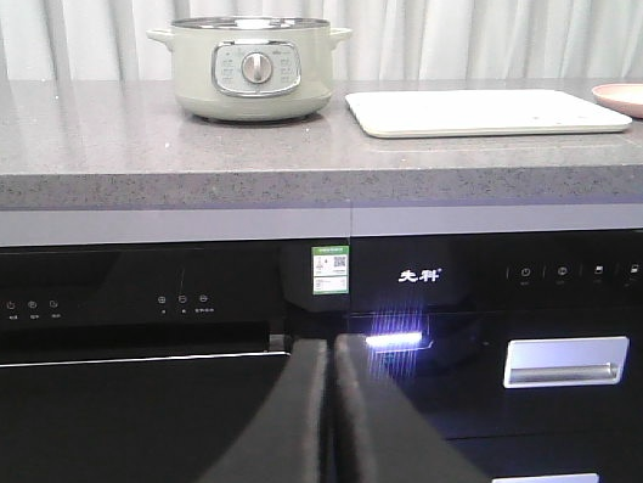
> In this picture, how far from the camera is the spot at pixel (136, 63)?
1.24 metres
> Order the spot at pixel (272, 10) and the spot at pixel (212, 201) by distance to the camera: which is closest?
The spot at pixel (212, 201)
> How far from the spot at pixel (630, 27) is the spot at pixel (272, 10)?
0.75 metres
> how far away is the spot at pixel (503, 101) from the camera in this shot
1.00 metres
